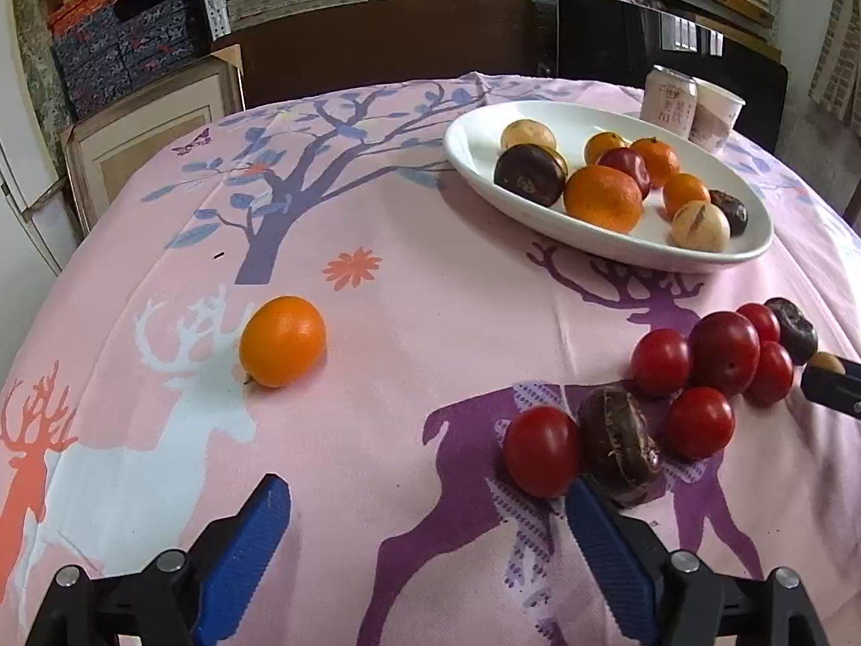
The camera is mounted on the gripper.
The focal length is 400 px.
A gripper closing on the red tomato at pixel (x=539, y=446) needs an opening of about 2.6 centimetres.
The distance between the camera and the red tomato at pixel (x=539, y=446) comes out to 12.5 centimetres.
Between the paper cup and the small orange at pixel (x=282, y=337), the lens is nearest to the small orange.
